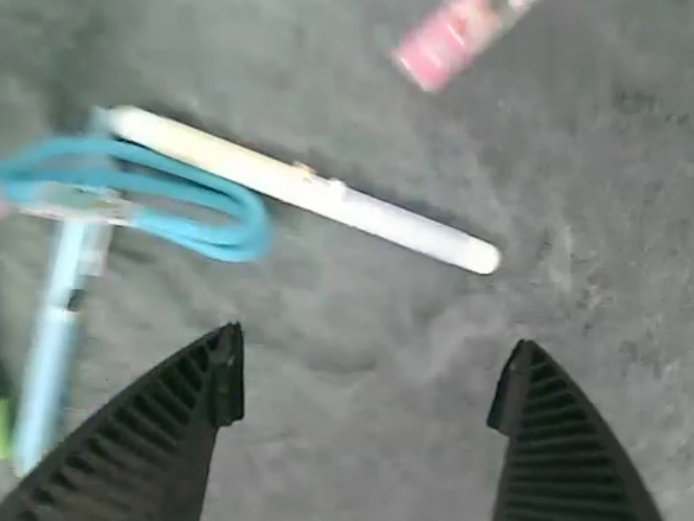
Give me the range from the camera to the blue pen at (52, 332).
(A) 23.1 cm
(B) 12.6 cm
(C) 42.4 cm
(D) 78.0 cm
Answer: A
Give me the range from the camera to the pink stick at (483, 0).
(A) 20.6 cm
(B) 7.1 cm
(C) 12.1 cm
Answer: A
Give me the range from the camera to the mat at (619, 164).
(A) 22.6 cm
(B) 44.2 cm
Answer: A
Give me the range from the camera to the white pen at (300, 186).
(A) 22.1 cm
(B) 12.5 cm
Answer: A
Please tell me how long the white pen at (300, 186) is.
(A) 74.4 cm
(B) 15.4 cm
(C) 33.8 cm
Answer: B
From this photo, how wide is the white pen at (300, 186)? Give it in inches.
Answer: 0.6 in
